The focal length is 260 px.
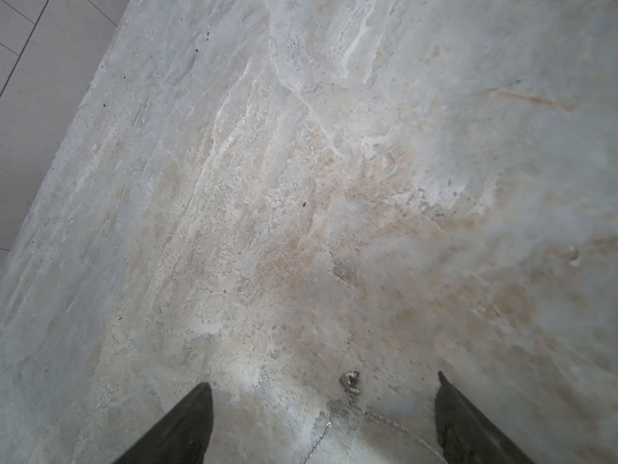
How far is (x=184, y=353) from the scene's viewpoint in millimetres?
155

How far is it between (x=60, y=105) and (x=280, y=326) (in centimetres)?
43.1

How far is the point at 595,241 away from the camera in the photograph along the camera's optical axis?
0.084 m

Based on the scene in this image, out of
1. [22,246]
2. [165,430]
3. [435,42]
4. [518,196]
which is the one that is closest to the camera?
[165,430]

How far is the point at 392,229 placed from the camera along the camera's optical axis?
117mm

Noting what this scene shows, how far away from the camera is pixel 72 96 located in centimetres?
36.6

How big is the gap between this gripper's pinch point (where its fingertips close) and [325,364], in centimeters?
2.3

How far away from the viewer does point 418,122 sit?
0.410 feet

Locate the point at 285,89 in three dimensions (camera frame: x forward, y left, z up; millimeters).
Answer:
(174, 15, 85)

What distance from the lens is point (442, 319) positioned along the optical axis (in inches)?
3.88

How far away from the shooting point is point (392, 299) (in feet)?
0.358

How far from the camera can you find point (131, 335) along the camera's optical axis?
0.181 m

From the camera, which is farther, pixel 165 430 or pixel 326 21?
pixel 326 21

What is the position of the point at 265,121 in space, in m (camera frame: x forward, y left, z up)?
(0.174, 0.028, 0.066)

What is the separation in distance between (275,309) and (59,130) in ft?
1.378

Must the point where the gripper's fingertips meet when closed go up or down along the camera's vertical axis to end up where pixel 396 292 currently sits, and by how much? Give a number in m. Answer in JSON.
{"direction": "up", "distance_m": 0.031}

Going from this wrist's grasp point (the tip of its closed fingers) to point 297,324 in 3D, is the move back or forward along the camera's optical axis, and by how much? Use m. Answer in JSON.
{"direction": "forward", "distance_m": 0.034}

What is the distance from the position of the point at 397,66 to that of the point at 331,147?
0.169ft

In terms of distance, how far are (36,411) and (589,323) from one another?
0.350 metres

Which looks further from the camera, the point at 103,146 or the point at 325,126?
the point at 103,146

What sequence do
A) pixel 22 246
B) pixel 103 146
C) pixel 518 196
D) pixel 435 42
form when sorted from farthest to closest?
pixel 22 246
pixel 103 146
pixel 435 42
pixel 518 196

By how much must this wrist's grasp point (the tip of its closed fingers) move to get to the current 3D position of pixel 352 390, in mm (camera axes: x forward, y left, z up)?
(14, -13, -7)

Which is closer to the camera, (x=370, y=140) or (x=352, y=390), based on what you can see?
(x=352, y=390)

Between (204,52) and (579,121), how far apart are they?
9.95 inches

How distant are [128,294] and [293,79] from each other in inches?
7.14

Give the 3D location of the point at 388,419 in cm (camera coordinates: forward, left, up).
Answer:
(9.7, -3.1, -6.9)

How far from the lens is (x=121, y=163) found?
0.246m
